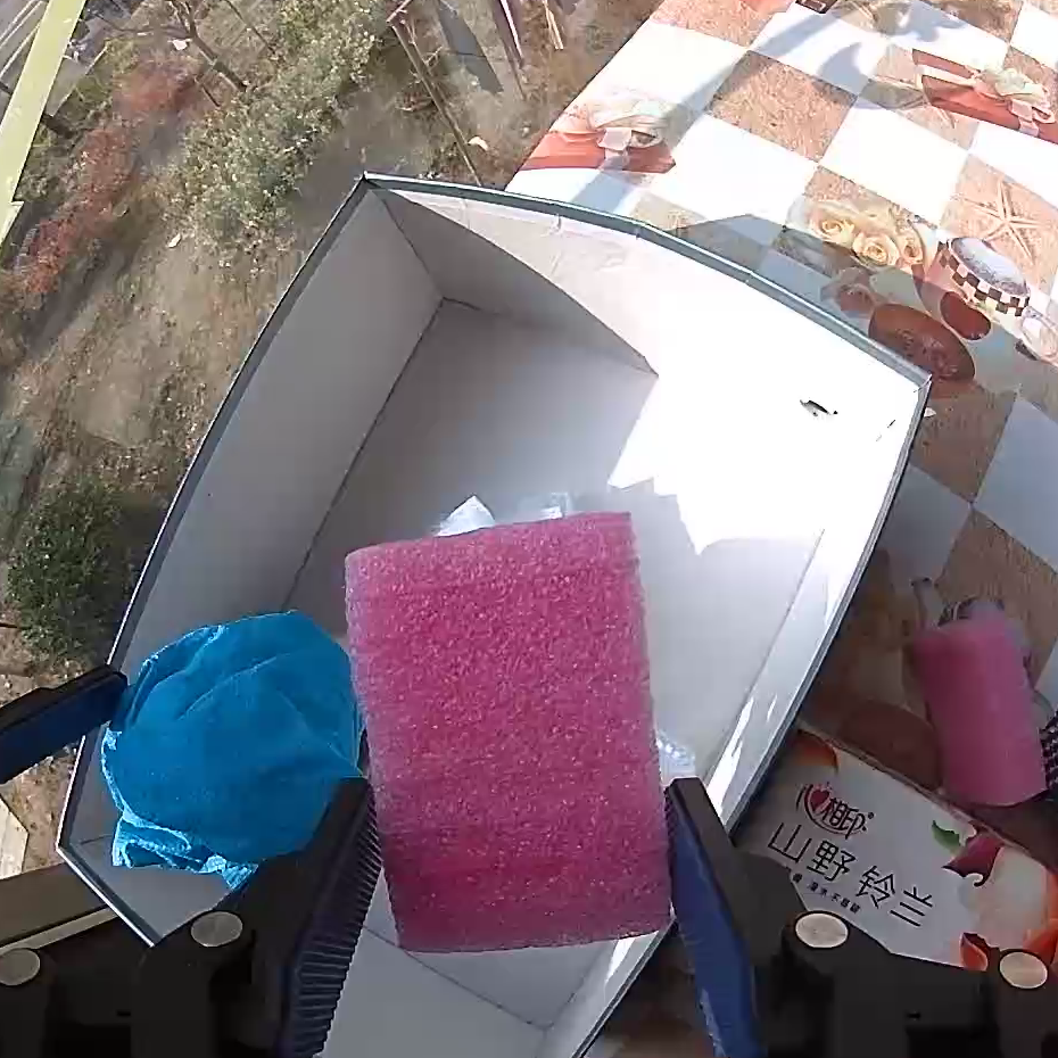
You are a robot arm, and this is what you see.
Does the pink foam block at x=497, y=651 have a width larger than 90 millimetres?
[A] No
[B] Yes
A

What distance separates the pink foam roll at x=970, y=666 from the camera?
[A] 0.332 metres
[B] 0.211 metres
B

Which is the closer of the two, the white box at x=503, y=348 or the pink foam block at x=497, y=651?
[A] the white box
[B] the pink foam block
B

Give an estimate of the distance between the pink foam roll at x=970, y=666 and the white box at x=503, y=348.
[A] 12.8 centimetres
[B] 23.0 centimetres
B

